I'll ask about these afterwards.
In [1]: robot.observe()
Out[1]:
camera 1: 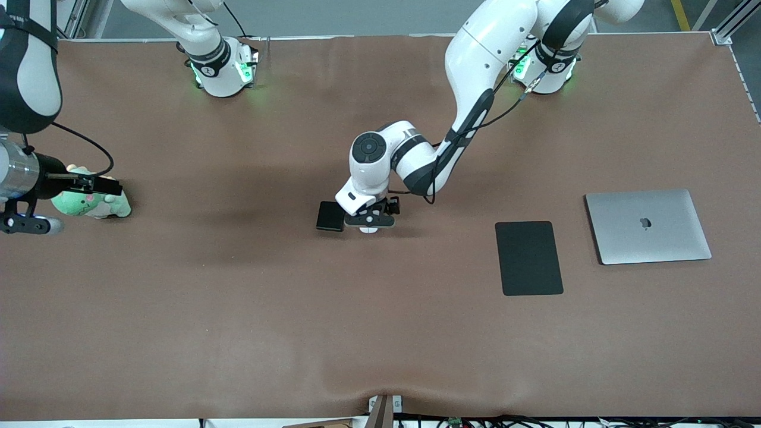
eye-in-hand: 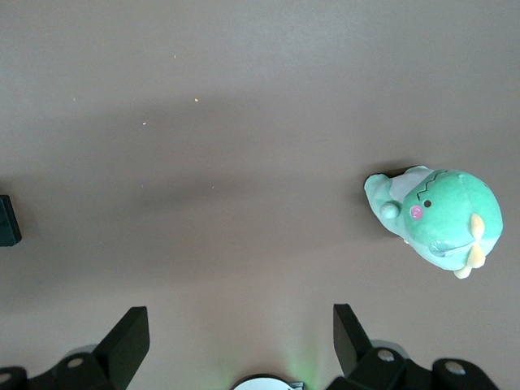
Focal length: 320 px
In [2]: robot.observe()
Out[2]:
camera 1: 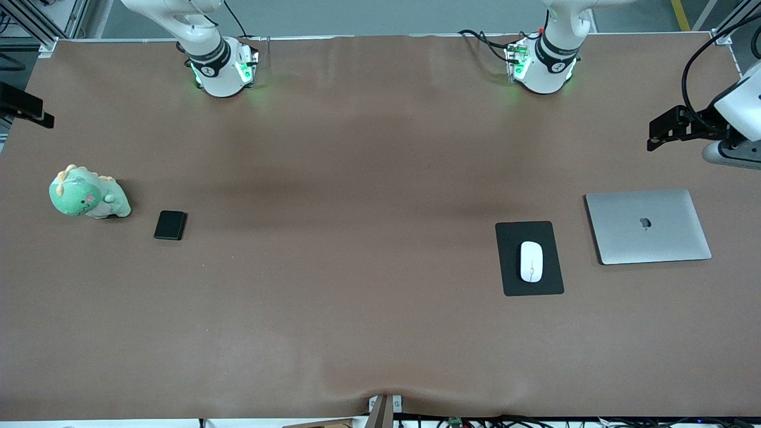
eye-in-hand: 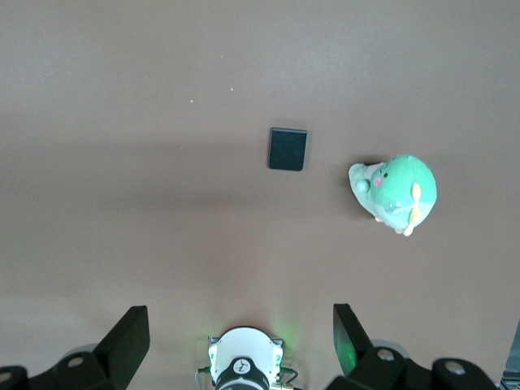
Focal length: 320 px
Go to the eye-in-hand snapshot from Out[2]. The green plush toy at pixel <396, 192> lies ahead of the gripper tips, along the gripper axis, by 13.2 in.
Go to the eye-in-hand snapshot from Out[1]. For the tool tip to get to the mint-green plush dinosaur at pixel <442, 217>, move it 8.5 in right, 0.6 in up and 7.4 in forward.
